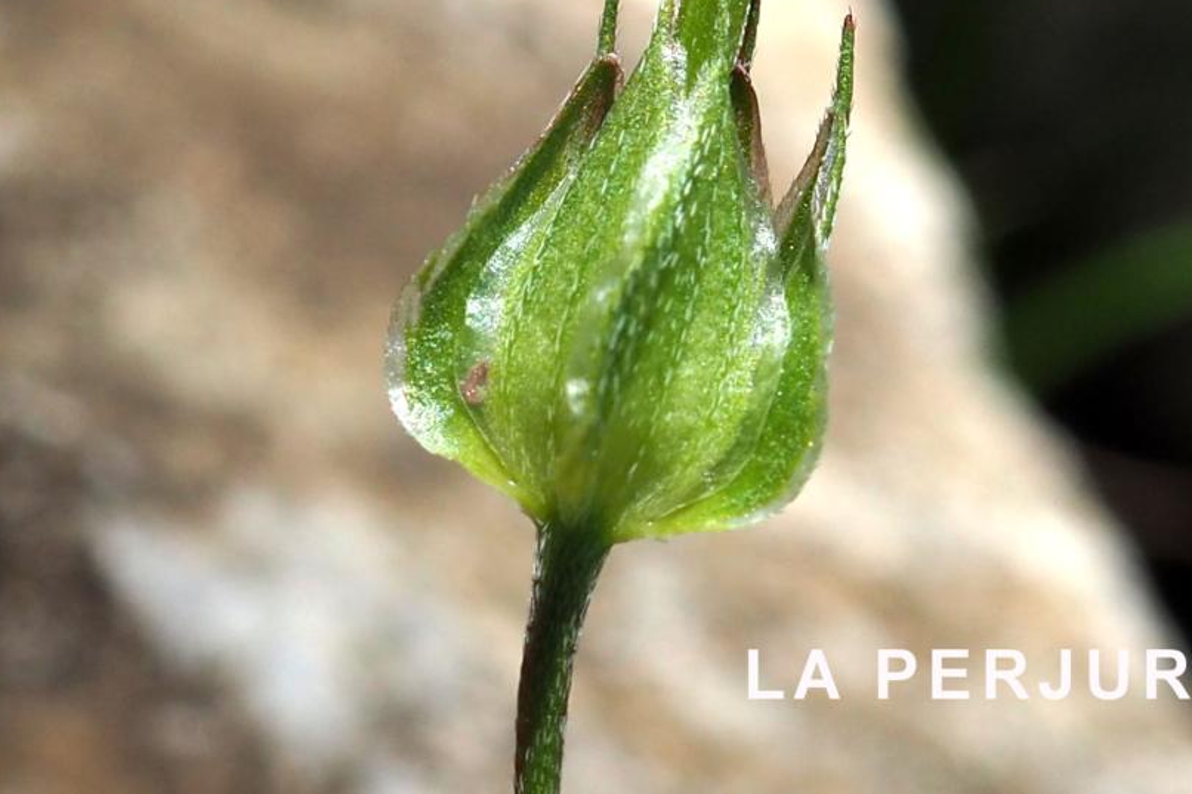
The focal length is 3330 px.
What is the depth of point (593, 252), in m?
0.063
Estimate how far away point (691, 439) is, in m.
0.063
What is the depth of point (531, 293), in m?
0.063
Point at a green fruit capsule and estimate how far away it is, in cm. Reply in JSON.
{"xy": [651, 238], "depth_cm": 6.3}
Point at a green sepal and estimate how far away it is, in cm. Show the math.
Location: (800, 352)
Edge pixels: (743, 525), (851, 17)
Apparent size = √((851 - 743)² + (525 - 17)²) = 519 px
Physical size ≈ 1.0 cm
Depth = focal length · physical size / apparent size = 3330 · 1.0 / 519 = 6.4 cm
